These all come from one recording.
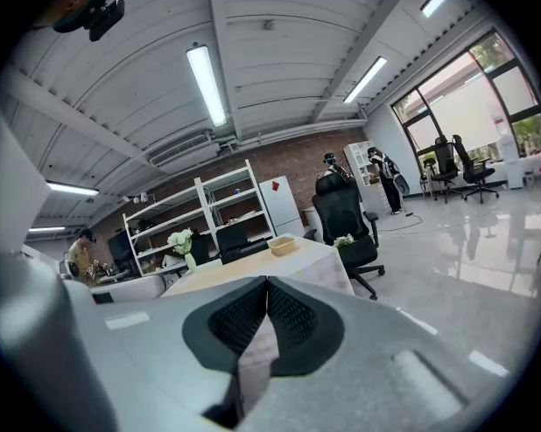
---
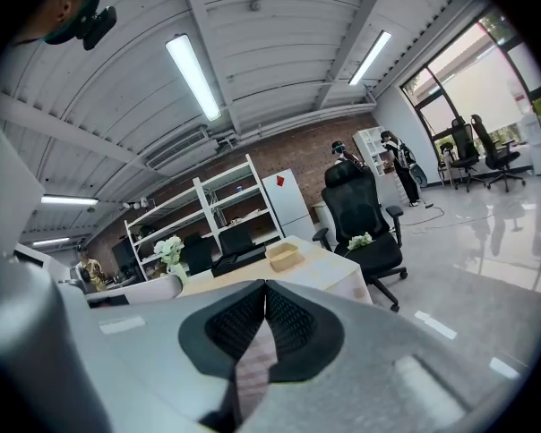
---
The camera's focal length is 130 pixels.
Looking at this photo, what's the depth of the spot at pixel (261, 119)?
2.46 meters

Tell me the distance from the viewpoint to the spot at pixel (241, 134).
2.45 meters

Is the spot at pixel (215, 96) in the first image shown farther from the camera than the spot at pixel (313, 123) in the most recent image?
No

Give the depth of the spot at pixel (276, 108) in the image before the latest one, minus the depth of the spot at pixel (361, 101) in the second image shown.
-0.47 meters

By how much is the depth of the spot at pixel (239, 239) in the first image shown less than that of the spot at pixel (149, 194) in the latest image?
0.66 meters

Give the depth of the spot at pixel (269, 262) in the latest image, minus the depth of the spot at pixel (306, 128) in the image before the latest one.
-1.99 meters

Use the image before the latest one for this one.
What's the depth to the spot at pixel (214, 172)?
2.75 meters

